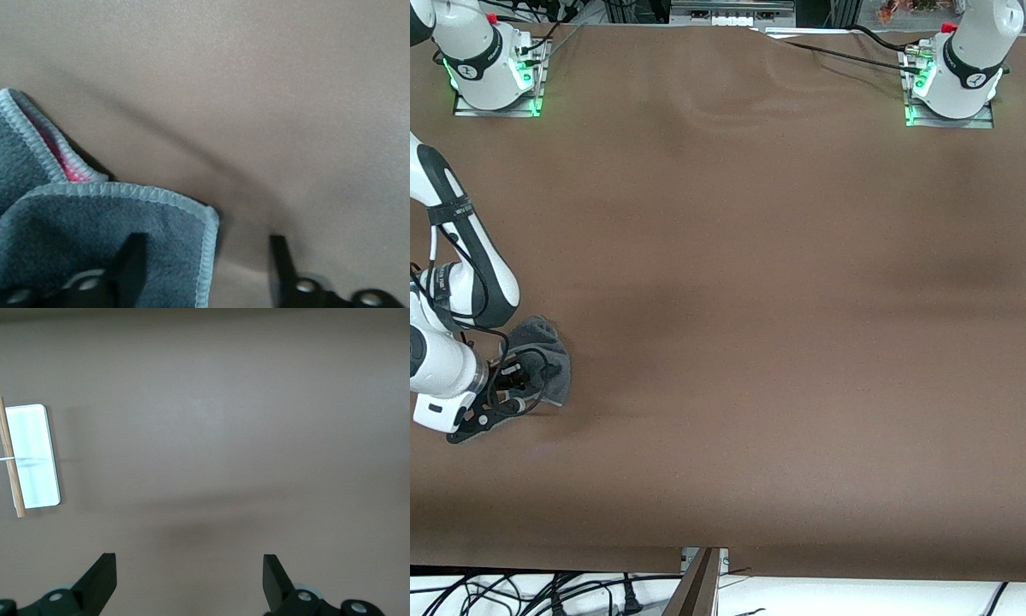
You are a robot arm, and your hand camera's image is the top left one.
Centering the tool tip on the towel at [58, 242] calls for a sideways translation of 5.5 centimeters to the left.
